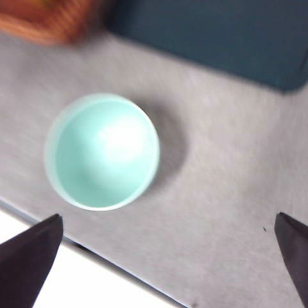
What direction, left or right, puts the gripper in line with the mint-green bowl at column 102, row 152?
left
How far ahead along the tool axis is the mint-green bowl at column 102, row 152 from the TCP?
approx. 21.9 cm
